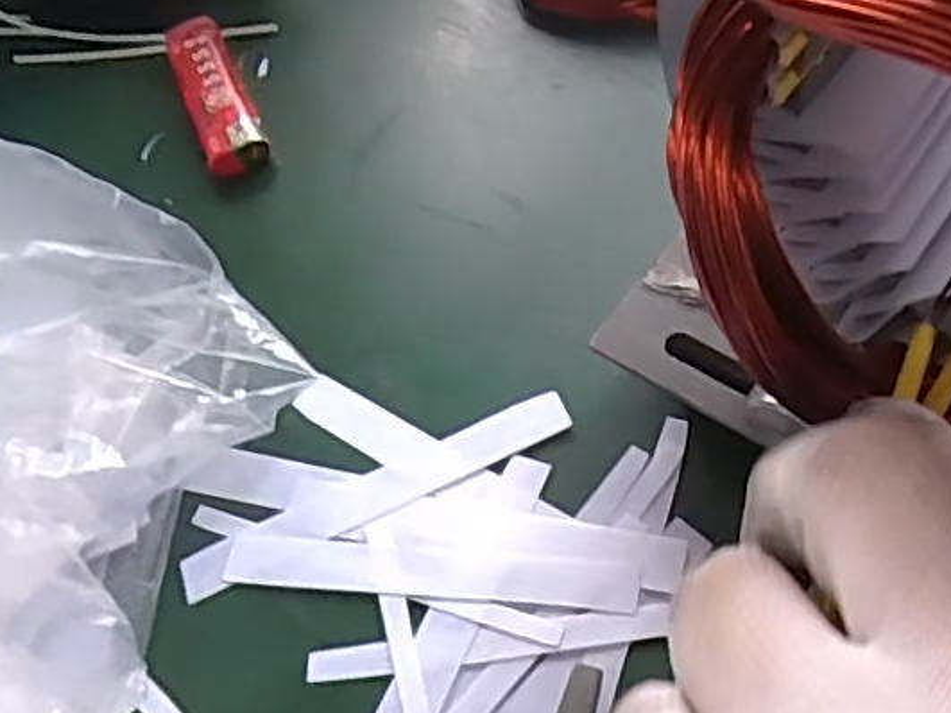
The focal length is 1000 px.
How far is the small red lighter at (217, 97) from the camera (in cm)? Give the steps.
Opposite edges: (187, 20), (246, 175)
Physical size ≈ 6.1 cm
Size in pixels = √((246 − 187)² + (175 − 20)²) = 166 px
Distance = focal length × physical size ÷ size in pixels = 1000 × 6.1 ÷ 166 = 36.7 cm
